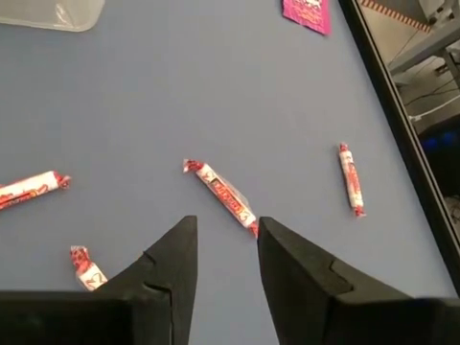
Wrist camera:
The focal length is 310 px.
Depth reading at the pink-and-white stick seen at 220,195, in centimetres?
Around 26.0 cm.
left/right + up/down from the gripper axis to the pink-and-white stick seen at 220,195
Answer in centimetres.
Right 0.6 cm, down 5.3 cm.
